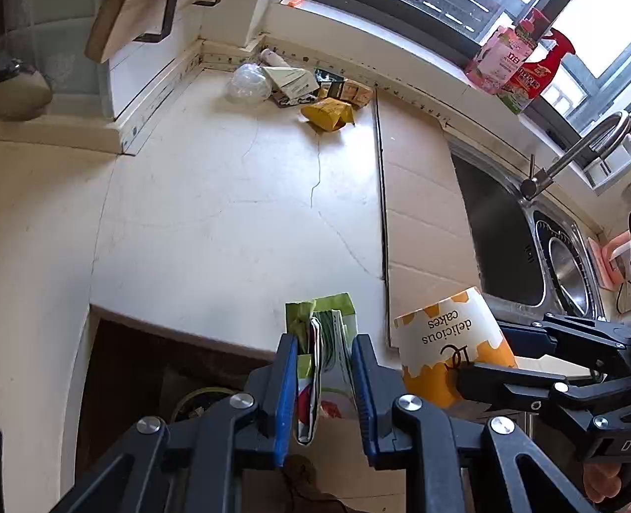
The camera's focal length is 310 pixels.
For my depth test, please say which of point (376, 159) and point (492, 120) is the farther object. point (492, 120)
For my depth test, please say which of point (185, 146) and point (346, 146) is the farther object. point (346, 146)
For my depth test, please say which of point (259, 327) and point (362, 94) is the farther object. point (362, 94)
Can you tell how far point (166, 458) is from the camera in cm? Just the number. 5.6
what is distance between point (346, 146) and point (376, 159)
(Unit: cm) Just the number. 5.0
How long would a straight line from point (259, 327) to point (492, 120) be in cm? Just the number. 70.1
